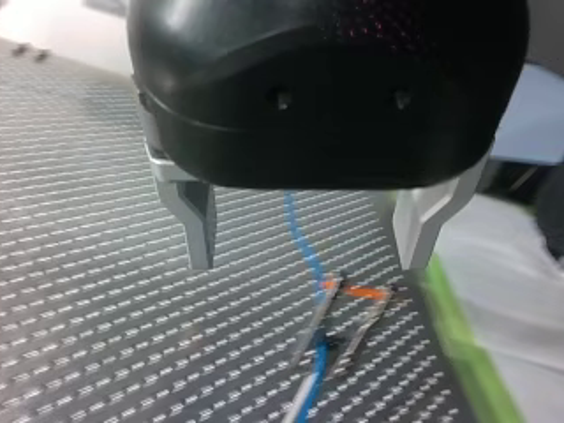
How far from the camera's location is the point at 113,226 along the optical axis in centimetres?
49.9

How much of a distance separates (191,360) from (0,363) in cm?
12.7

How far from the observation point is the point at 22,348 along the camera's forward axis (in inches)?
13.87

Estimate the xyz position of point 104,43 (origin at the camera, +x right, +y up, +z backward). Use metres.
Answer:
(-0.361, 0.343, -1.099)

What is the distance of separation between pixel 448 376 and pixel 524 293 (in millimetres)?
272

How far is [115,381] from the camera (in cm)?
35.5

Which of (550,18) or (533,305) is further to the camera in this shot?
(550,18)

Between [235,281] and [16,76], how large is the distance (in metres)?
0.44

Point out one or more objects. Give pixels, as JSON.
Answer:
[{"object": "blue cable", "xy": [307, 251]}, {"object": "orange-tipped clip", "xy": [353, 293]}]

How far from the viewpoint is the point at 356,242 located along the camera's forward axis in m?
0.63

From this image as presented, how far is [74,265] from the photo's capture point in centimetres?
43.6

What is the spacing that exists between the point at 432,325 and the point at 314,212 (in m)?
0.20

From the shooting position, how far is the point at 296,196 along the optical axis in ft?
2.23

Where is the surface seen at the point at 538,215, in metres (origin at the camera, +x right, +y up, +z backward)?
(0.433, -0.008, -0.920)

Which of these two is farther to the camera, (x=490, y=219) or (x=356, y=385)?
(x=490, y=219)

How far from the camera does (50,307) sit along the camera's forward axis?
39.0 centimetres

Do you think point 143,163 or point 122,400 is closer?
point 122,400

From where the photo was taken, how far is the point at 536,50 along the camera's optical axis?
131.7 cm
